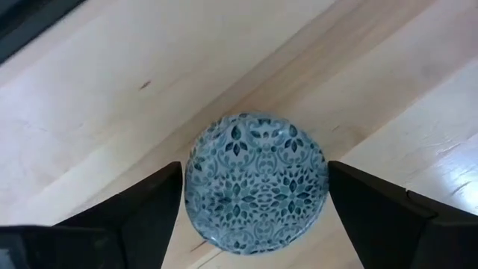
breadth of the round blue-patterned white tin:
5.8 centimetres
